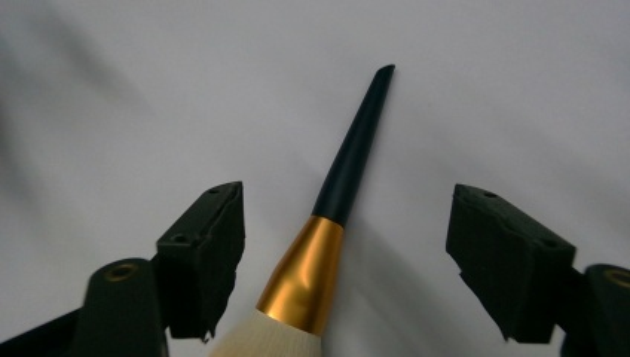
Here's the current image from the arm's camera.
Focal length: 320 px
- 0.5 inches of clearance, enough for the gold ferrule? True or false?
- false
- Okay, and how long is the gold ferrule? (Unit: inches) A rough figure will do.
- around 2 inches
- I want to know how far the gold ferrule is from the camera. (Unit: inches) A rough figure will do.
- around 5 inches
